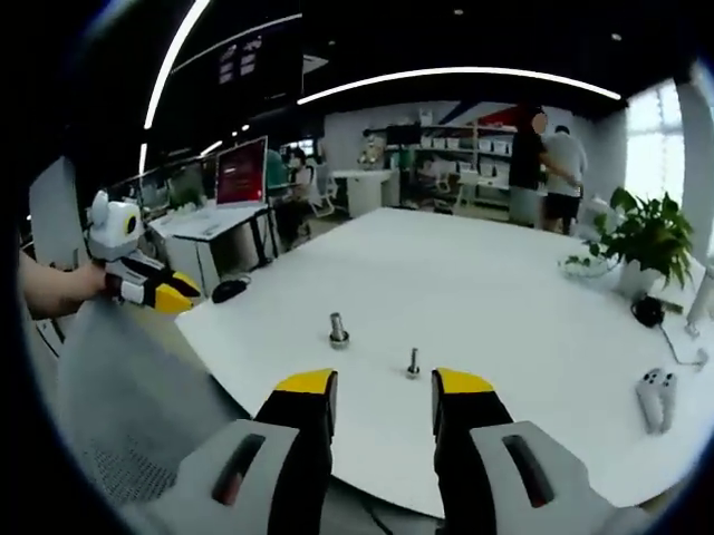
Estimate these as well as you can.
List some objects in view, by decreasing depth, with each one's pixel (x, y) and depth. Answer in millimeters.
- white desk: [367, 191]; 3460 mm
- white desk: [469, 178]; 2607 mm
- red computer monitor: [241, 169]; 715 mm
- white desk: [189, 239]; 592 mm
- black computer mouse: [227, 290]; 547 mm
- white desk: [384, 299]; 529 mm
- silver metal bolt: [338, 337]; 389 mm
- silver metal bolt: [413, 371]; 327 mm

